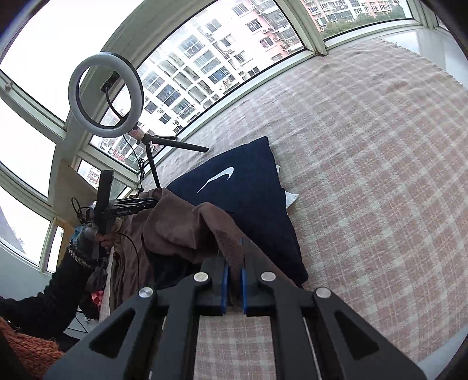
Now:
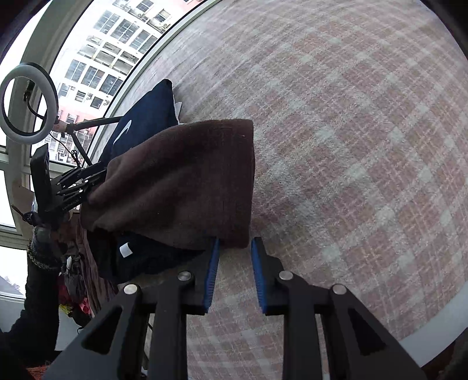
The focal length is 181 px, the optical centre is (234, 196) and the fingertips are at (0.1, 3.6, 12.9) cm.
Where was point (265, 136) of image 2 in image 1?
[350, 225]
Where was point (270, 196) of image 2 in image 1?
[344, 268]
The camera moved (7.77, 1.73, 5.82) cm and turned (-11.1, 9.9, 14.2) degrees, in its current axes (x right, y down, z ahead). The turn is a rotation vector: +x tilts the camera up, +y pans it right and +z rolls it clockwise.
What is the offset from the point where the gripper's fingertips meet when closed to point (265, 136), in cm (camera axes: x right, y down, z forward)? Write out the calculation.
Match in image 1: (350, 225)
Lens distortion: too large to triangulate
Estimated depth ≈ 14.4 cm
Right of the camera ≈ 2.6 cm
Down from the camera ≈ -5.1 cm
Offset = (right, down, depth) − fingertips = (2.6, -5.1, 14.4) − (0.1, 3.6, 12.9) = (2.5, -8.7, 1.5) cm
Between the fingers? no
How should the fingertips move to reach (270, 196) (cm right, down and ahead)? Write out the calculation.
Match in image 1: (344, 268)
Lens distortion: too large to triangulate
Estimated depth ≈ 13.5 cm
Right of the camera = (x − centre x) × depth ÷ focal length = (270 − 234) × 13.5 ÷ 181 = 2.7 cm
Down from the camera = (y − centre y) × depth ÷ focal length = (196 − 196) × 13.5 ÷ 181 = 0.0 cm
Offset = (right, down, depth) − fingertips = (2.7, 0.0, 13.5) − (0.1, 3.6, 12.9) = (2.6, -3.6, 0.6) cm
Between the fingers? no
